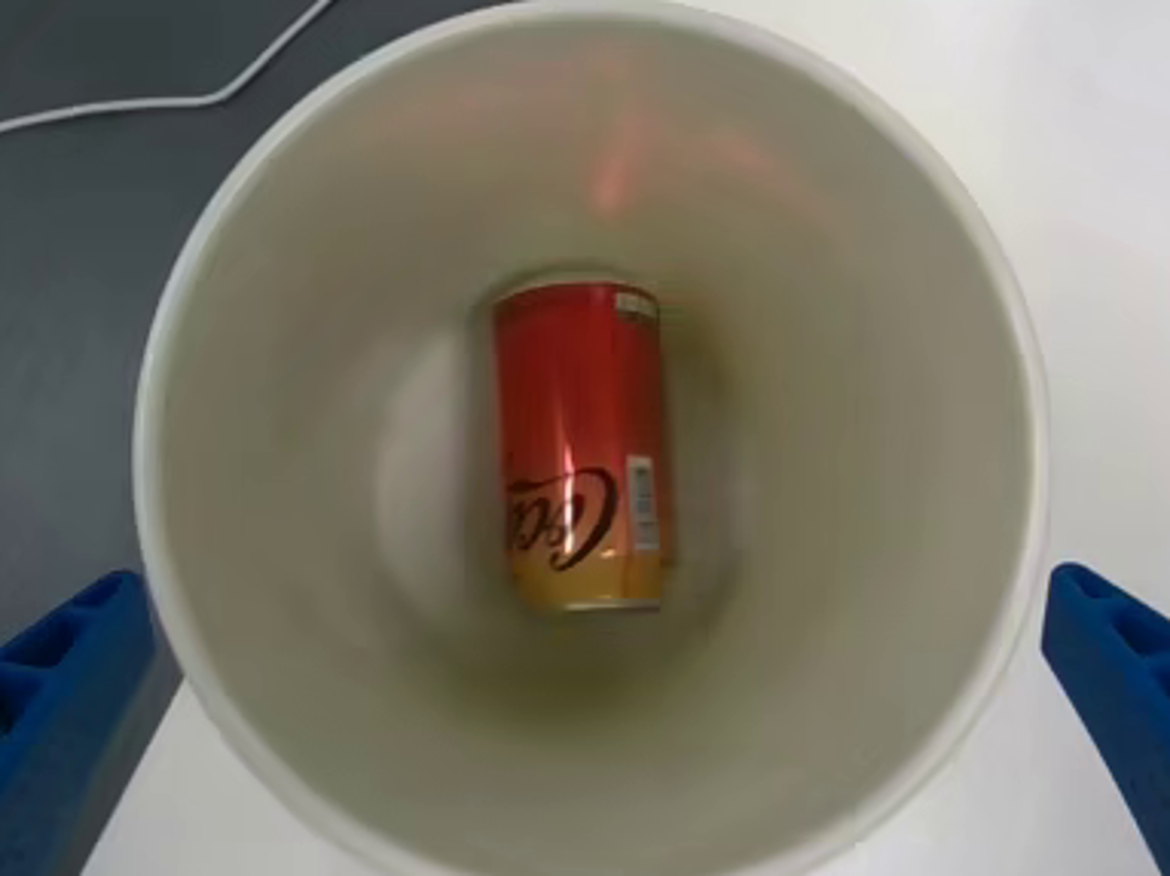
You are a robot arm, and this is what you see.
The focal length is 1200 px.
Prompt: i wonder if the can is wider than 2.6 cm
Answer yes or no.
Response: Yes

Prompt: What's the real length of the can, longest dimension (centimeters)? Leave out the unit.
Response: 11.8

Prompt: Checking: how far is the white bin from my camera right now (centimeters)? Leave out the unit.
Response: 27.5

